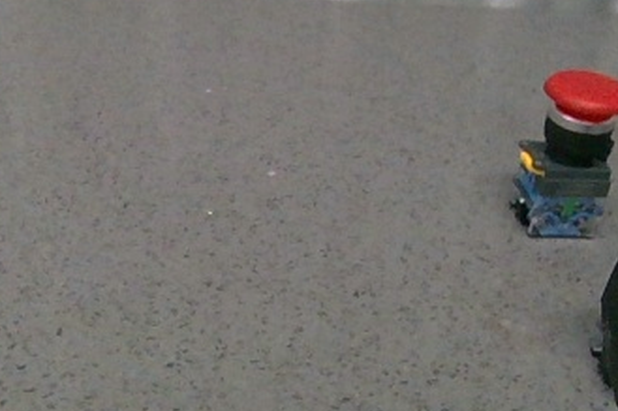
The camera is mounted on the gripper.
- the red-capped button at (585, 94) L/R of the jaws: right
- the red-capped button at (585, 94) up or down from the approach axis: down
